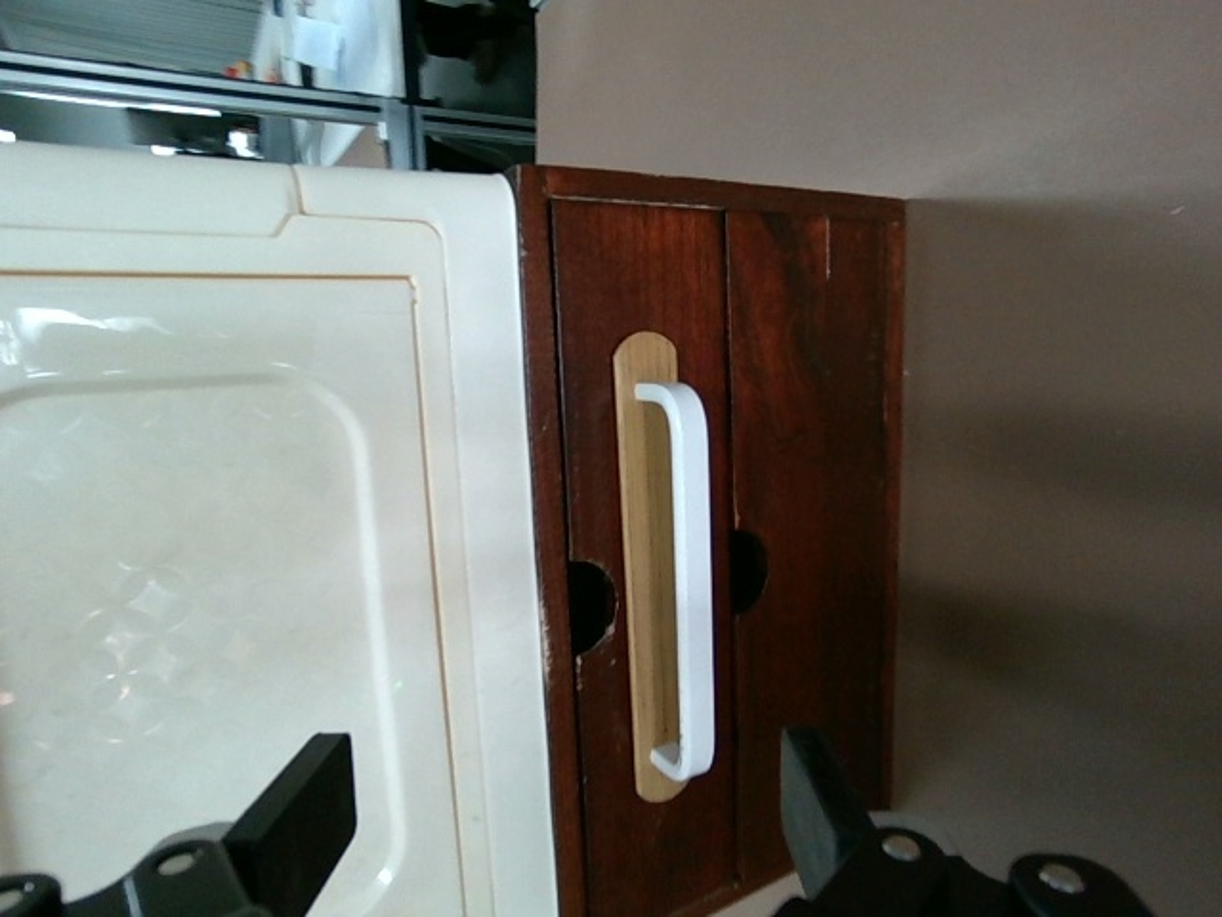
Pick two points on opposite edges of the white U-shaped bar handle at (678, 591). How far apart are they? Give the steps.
Real size ≈ 16.5 cm
Endpoints: (670, 383), (686, 778)
Size in pixels = sqrt((686 - 670)^2 + (778 - 383)^2) = 395 px
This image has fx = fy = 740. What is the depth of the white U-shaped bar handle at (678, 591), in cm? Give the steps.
Depth = focal length * real size / size in pixels = 740 * 16.5 / 395 = 30.9 cm
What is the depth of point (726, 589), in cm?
34.4
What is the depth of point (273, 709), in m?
0.259
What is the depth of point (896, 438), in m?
0.383
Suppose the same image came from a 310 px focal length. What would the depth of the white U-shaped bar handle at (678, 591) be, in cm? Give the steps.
Depth = focal length * real size / size in pixels = 310 * 16.5 / 395 = 12.9 cm
